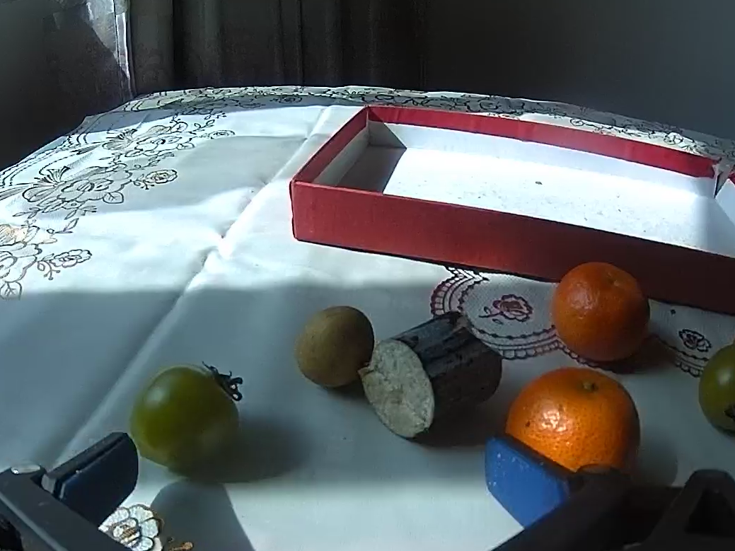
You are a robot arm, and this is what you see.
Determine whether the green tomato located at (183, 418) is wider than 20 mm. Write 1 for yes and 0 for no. 1
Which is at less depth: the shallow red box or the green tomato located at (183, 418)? The green tomato.
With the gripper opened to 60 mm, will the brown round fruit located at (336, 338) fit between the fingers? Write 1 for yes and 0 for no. 1
